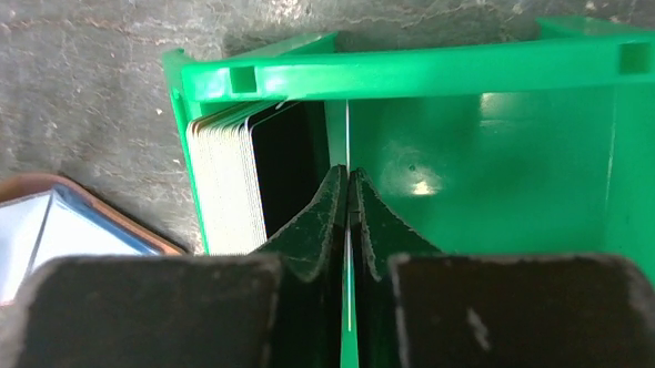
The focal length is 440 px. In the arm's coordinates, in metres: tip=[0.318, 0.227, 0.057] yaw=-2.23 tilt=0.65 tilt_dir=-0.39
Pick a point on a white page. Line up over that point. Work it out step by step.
White page: at (20, 215)
Spot straight below the gripper: (366, 140)
Error right in the image ≈ -0.204 m
Error up in the image ≈ -0.058 m
Image right, in the arm's axes = (cos(yaw), sin(yaw)) = (cos(-2.23), sin(-2.23)) = (-0.612, -0.790)
Image up, in the arm's axes = (-sin(yaw), cos(yaw)) = (0.790, -0.612)
Move = error right · image right + error up · image up = -0.204 · (-0.612, -0.790) + (-0.058) · (0.790, -0.612) = (0.079, 0.197) m
New position = tip + move = (0.318, 0.227) + (0.079, 0.197) = (0.397, 0.424) m
Length of the move = √(0.079² + 0.197²) = 0.212 m
Lined up before the move (within 0.02 m)? 0.212 ≥ 0.02, so no
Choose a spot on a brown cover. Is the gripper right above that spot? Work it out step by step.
Brown cover: at (26, 184)
Spot straight below the gripper: (366, 140)
Error right in the image ≈ -0.194 m
Error up in the image ≈ -0.038 m
Image right, in the arm's axes = (cos(yaw), sin(yaw)) = (cos(-2.23), sin(-2.23)) = (-0.612, -0.790)
Image up, in the arm's axes = (-sin(yaw), cos(yaw)) = (0.790, -0.612)
Move = error right · image right + error up · image up = -0.194 · (-0.612, -0.790) + (-0.038) · (0.790, -0.612) = (0.089, 0.177) m
New position = tip + move = (0.318, 0.227) + (0.089, 0.177) = (0.407, 0.404) m
Length of the move = √(0.089² + 0.177²) = 0.198 m
Lined up (within 0.02 m)? 0.198 ≥ 0.02, so no
